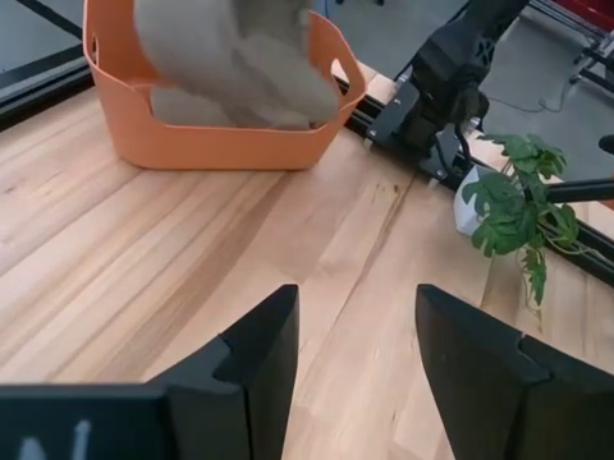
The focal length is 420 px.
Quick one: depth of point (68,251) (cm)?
37.1
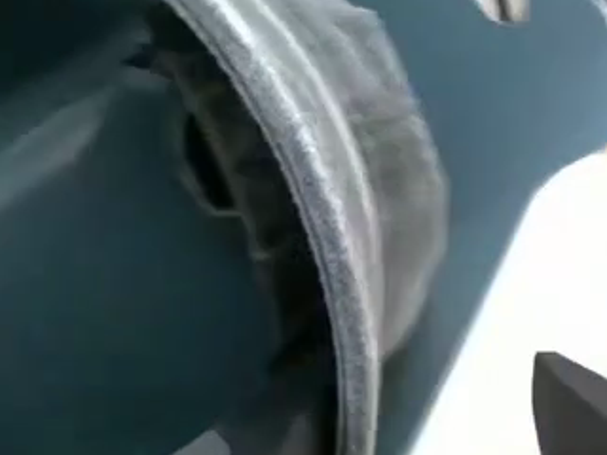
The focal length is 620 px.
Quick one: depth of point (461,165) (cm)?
28.2
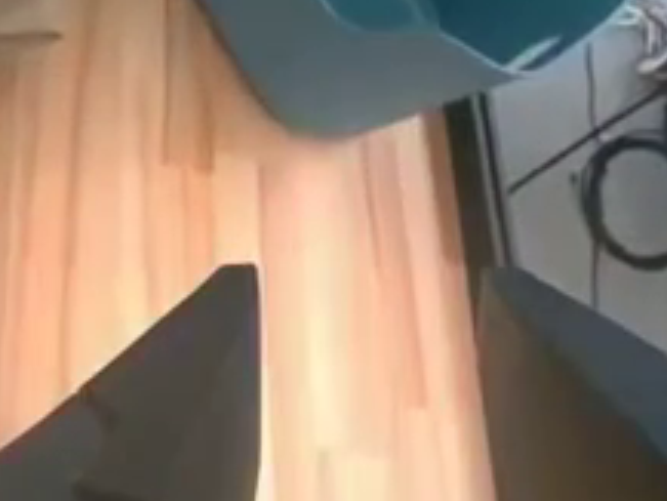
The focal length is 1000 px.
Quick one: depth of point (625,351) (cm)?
8.6
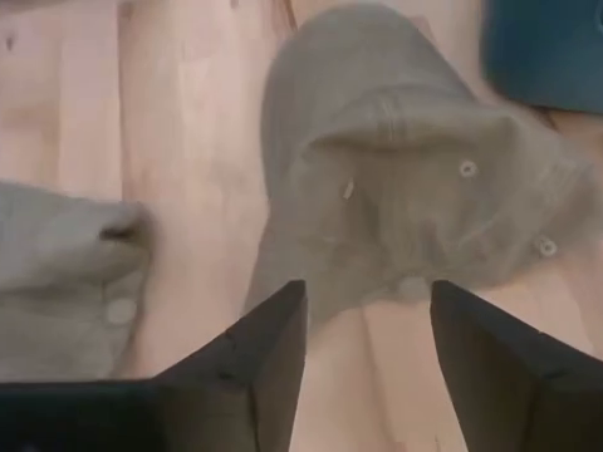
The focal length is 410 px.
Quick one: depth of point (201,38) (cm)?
31.6
